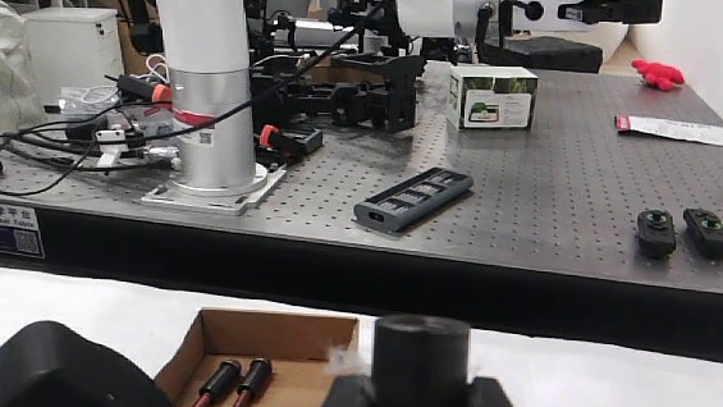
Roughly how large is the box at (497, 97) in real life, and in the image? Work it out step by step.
Physical size ≈ 16.2 cm
Edge pixels: (449, 95), (536, 100)
Apparent size = √((536 - 449)² + (100 - 95)²) = 87 px
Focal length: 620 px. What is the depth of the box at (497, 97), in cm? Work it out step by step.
Distance from the camera = focal length · physical size / apparent size = 620 · 16.2 / 87 = 115.4 cm
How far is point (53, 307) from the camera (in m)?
0.660
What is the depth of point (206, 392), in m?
0.532
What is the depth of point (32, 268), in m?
0.785
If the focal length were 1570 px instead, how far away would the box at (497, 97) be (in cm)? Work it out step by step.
Distance from the camera = focal length · physical size / apparent size = 1570 · 16.2 / 87 = 292.3 cm
